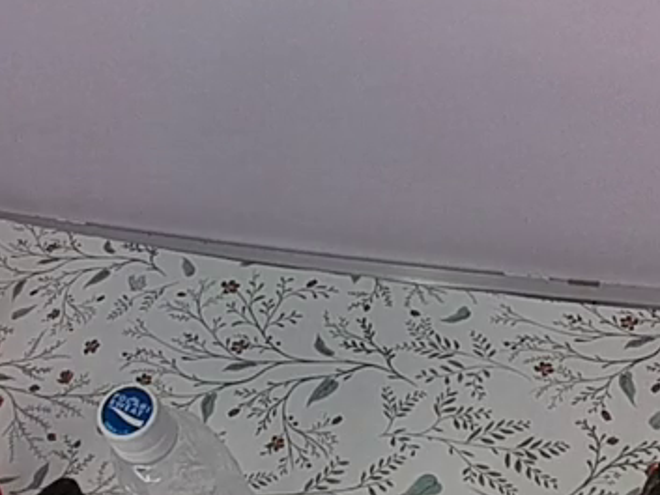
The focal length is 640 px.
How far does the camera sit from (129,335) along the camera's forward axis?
22.73 inches

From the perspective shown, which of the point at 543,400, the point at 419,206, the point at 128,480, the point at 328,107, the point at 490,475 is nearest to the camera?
the point at 128,480

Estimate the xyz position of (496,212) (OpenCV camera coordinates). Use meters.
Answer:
(0.145, -0.030, 0.545)

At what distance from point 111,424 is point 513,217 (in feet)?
1.298

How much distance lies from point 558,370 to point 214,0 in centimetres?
40.9

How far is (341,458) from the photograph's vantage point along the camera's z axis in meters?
0.463

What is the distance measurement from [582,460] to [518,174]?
0.775 feet

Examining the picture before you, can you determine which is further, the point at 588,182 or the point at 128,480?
the point at 588,182

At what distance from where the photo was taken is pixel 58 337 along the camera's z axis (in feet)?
1.923

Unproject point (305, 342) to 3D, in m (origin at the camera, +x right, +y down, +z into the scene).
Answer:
(-0.021, 0.083, 0.550)

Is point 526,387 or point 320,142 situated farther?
point 320,142

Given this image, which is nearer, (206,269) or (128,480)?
(128,480)

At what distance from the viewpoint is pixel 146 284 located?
24.67 inches

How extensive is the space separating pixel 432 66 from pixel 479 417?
0.272 m

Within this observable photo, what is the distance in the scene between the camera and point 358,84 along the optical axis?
49.8 cm

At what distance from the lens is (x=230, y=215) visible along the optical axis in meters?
0.645

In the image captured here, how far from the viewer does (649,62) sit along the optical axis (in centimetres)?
41.1

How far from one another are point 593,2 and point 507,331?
278 mm

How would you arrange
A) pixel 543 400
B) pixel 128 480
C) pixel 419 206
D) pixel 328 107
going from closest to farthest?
1. pixel 128 480
2. pixel 543 400
3. pixel 328 107
4. pixel 419 206

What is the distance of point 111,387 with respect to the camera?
21.06 inches

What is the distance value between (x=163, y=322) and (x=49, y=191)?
259 mm

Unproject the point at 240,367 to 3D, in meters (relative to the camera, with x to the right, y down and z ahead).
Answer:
(-0.077, 0.103, 0.537)

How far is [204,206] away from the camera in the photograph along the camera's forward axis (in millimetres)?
646
